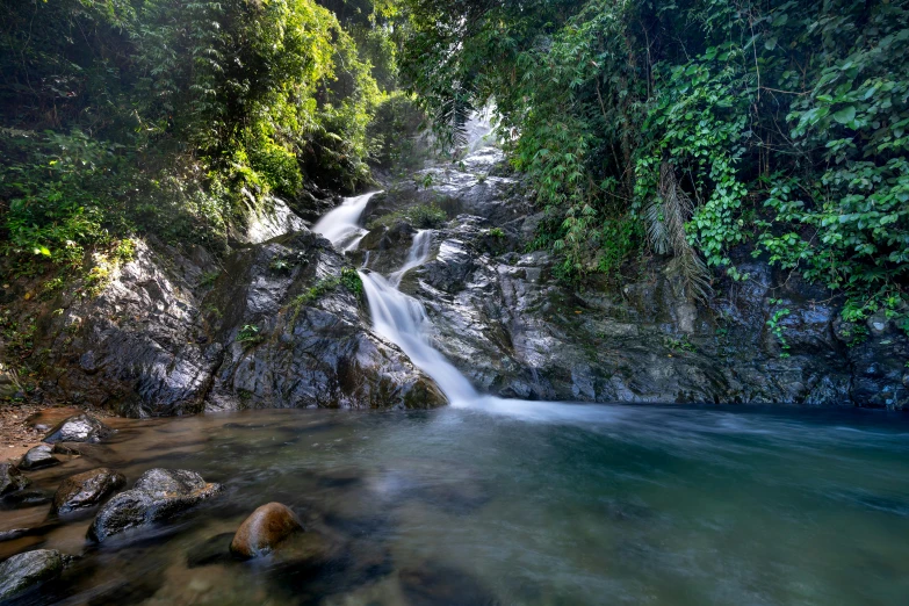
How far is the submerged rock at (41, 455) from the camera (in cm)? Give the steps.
Edges: (18, 465), (55, 455)
Physical size ≈ 37.0 cm
Size in the image = sqrt((55 - 18)^2 + (465 - 455)^2) = 38 px
Focal length ≈ 390 px
Distance from the camera = focal length * physical size / size in the image = 390 * 37.0 / 38 = 379.7 cm
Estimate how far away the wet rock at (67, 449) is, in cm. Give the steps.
Edges: (52, 448), (79, 449)
Physical size ≈ 27.6 cm
Size in the image = sqrt((79 - 52)^2 + (449 - 448)^2) = 27 px
Distance from the camera = focal length * physical size / size in the image = 390 * 27.6 / 27 = 398.7 cm
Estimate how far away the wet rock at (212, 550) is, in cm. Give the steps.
Edges: (185, 554), (229, 547)
Physical size ≈ 28.0 cm
Size in the image = sqrt((229 - 185)^2 + (554 - 547)^2) = 45 px
Distance from the camera = focal length * physical size / size in the image = 390 * 28.0 / 45 = 242.7 cm
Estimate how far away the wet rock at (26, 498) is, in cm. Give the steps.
Edges: (0, 500), (52, 495)
Physical size ≈ 41.4 cm
Size in the image = sqrt((52 - 0)^2 + (500 - 495)^2) = 52 px
Distance from the camera = focal length * physical size / size in the image = 390 * 41.4 / 52 = 310.5 cm
